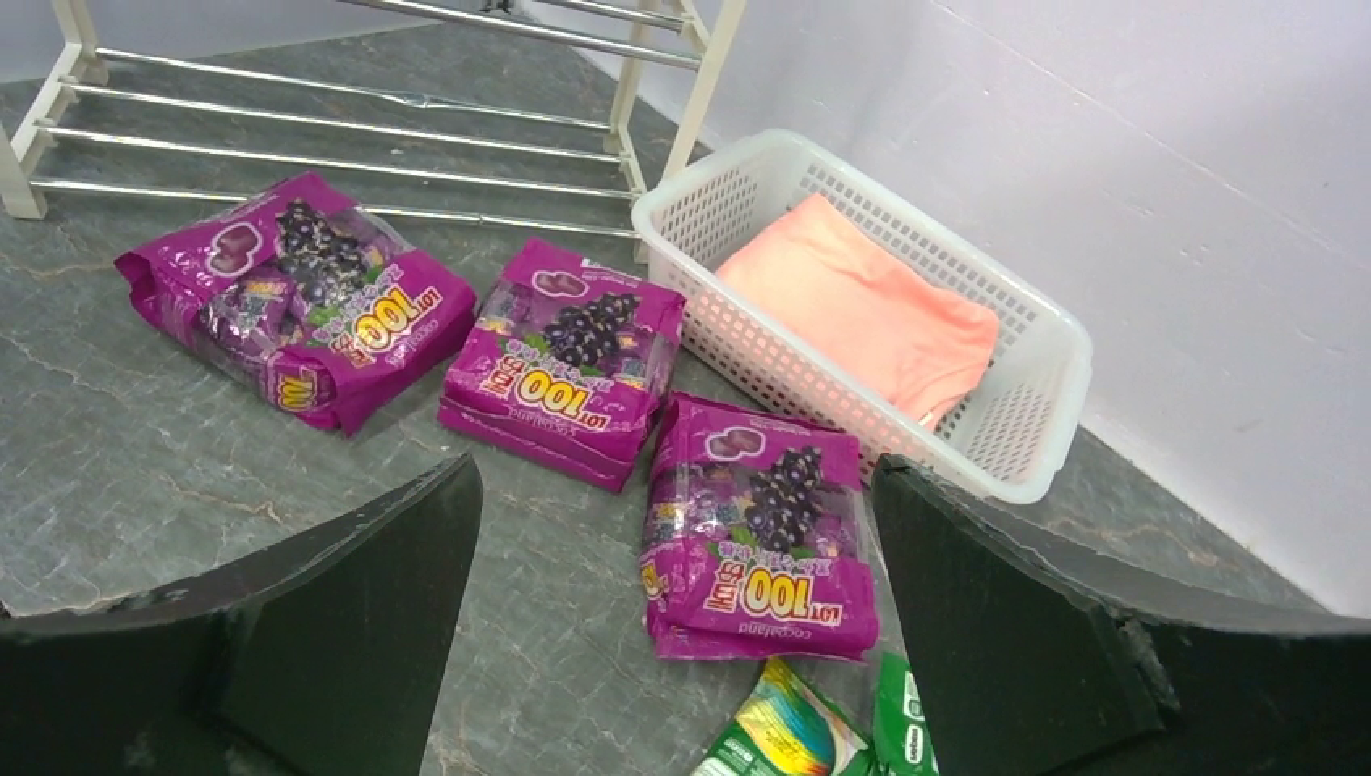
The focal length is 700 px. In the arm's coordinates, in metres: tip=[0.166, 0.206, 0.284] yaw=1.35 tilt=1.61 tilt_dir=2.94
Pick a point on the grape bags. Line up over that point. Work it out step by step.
Grape bags: at (566, 356)
Where the gripper would land: (511, 775)
Error right in the picture ≈ -0.010 m (measured parallel to the ground, though from here the point appears right of the landing spot)
Error up in the picture ≈ 0.233 m
Picture right, in the arm's axes = (cos(yaw), sin(yaw)) = (cos(1.35), sin(1.35)) = (0.219, 0.976)
Picture up, in the arm's axes = (-sin(yaw), cos(yaw)) = (-0.976, 0.219)
Move = error right · picture right + error up · picture up = -0.010 · (0.219, 0.976) + 0.233 · (-0.976, 0.219) = (-0.230, 0.041) m
Target = tip + move = (0.166, 0.206) + (-0.230, 0.041) = (-0.064, 0.247) m
Distance to move = √((-0.230)² + 0.041²) = 0.234 m
Lined up before the move (within 0.02 m)? 0.234 ≥ 0.02, so no
